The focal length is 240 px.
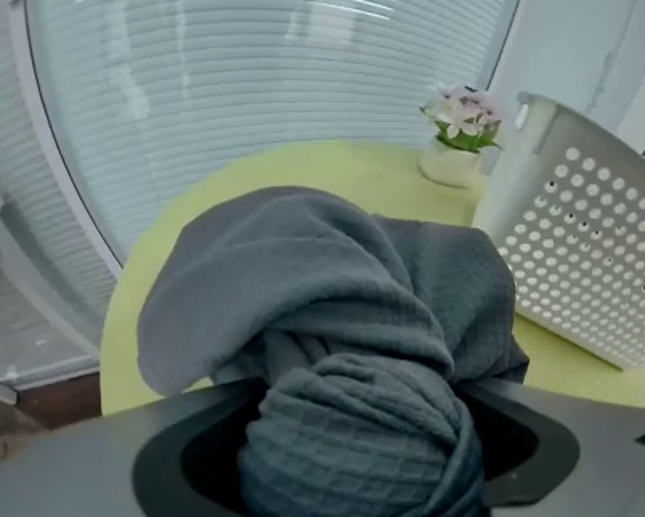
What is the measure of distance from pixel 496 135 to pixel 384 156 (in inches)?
9.47

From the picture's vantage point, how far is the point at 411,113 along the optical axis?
1.929 feet

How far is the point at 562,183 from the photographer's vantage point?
13.6 cm

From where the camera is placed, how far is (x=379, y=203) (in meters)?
0.38

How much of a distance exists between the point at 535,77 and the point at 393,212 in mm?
918

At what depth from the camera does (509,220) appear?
0.612ft

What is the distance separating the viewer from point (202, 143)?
0.47m

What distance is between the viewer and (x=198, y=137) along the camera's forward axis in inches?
17.89

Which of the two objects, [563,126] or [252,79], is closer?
[563,126]

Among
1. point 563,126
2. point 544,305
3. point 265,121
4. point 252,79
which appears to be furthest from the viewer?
point 265,121

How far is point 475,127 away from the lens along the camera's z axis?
13.22 inches

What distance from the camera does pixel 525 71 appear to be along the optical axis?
1.767 ft

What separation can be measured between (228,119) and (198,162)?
0.376 feet

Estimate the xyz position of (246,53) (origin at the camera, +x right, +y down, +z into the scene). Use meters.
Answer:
(-0.155, -0.378, 0.374)

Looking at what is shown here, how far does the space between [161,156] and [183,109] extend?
0.11 meters

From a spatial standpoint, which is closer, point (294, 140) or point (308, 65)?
point (308, 65)

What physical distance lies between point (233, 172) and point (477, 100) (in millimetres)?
466

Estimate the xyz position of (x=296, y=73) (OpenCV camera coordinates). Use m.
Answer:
(-0.065, -0.379, 0.432)

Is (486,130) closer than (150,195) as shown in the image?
Yes

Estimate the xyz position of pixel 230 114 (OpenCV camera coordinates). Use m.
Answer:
(-0.195, -0.290, 0.449)

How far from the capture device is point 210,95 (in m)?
0.41

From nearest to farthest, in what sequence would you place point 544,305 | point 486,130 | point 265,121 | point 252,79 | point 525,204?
point 525,204, point 544,305, point 486,130, point 252,79, point 265,121

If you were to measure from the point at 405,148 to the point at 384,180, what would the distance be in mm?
205
